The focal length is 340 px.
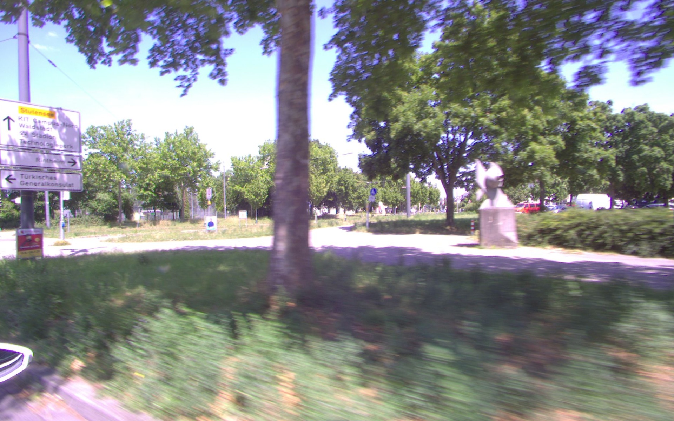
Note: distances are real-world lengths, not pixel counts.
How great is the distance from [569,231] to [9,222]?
2377 inches

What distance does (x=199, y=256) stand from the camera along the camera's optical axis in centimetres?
1189

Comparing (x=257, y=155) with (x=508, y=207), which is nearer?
(x=508, y=207)

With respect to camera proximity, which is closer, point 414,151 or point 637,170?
point 414,151

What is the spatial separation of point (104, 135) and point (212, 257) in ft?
143

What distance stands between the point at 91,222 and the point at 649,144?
64711 mm

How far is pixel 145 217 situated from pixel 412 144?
1973 inches

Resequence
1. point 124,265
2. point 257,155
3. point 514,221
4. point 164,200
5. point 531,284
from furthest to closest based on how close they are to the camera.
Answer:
1. point 257,155
2. point 164,200
3. point 514,221
4. point 124,265
5. point 531,284

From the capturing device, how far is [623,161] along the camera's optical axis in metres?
29.8

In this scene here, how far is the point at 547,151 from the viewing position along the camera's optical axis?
61.0 ft

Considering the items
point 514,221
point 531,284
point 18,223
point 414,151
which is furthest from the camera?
point 18,223

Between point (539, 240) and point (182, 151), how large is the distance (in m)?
46.7

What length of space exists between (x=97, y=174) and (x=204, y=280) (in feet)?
161

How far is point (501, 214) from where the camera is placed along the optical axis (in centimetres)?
1263

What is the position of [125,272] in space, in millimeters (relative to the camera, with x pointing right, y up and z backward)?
(-5094, -1288, -8267)

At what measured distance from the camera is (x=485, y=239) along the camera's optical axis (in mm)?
12776

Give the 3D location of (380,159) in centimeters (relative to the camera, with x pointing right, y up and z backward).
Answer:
(269, 348, -2182)

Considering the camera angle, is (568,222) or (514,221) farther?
(514,221)

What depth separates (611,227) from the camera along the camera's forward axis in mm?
10805

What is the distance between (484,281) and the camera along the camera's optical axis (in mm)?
6284

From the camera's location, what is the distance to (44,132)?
35.6 feet

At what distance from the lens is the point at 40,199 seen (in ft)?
158

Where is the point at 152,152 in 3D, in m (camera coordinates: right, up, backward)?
(-23.76, 7.94, -44.33)
